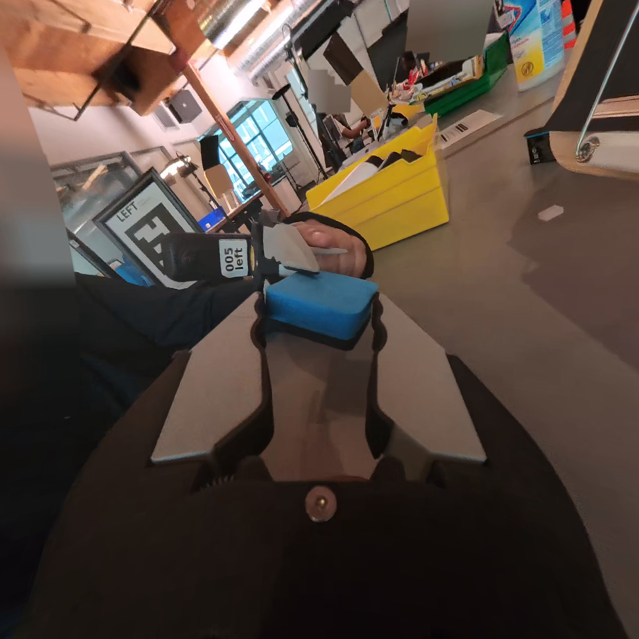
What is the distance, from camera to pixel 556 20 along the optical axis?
1.773ft

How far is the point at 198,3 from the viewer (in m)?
3.604

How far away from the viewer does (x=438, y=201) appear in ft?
1.123

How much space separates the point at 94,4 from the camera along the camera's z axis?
2909mm

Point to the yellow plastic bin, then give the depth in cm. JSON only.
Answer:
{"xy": [380, 207], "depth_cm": 36.6}

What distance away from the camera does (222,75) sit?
16.271 ft

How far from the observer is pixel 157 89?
4.278 meters

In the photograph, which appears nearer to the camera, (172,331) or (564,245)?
(564,245)

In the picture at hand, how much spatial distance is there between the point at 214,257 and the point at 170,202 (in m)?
0.597

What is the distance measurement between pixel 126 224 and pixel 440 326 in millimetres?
868

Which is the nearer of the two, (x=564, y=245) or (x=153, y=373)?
(x=564, y=245)

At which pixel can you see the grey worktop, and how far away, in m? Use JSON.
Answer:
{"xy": [518, 276], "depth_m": 0.227}

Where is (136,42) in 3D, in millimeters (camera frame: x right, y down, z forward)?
(-2306, -3500, 3386)

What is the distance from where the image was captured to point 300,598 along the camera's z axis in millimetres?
39

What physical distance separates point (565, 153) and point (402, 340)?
0.633 feet

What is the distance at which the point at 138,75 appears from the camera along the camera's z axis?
4177 mm

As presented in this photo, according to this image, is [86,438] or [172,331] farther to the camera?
[172,331]

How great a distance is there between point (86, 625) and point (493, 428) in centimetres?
8.4

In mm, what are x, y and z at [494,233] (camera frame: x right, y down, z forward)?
(190, -94, 292)
